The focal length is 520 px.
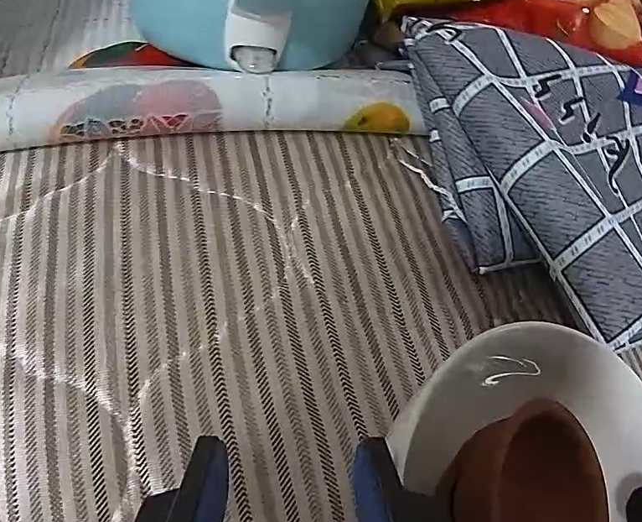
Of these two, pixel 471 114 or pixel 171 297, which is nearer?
pixel 171 297

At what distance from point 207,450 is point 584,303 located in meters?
0.168

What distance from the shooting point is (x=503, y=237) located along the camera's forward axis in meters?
0.236

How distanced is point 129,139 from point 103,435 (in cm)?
14.5

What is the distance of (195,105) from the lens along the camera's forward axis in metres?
0.230

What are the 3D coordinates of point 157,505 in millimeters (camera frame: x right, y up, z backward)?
(-31, -46, -86)

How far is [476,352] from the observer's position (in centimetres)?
14.3

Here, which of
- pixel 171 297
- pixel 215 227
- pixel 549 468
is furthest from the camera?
pixel 215 227

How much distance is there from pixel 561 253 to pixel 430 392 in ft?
0.362

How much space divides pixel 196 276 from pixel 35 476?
10.0 centimetres

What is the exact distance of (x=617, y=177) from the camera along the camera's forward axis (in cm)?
26.5

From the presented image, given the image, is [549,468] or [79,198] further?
[79,198]

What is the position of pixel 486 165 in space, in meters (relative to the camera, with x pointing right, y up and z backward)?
(0.078, 0.046, -0.233)

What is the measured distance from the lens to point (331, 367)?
19.6cm

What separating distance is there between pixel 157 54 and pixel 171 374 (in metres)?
0.198

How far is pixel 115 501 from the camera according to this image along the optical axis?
0.147 meters

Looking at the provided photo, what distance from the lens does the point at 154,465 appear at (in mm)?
157

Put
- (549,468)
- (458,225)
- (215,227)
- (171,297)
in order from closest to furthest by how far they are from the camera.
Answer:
(549,468), (171,297), (215,227), (458,225)

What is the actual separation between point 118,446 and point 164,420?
0.062ft

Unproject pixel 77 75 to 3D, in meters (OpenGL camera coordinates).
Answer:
(-0.121, 0.097, -0.230)

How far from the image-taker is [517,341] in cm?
15.2

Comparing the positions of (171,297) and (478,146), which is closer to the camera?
(171,297)

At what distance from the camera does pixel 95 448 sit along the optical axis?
0.155 meters
